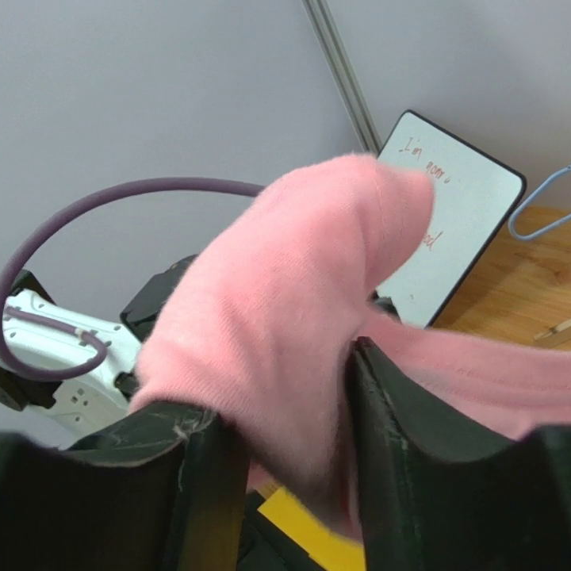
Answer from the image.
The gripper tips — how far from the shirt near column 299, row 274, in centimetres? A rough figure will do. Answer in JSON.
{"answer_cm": 3}
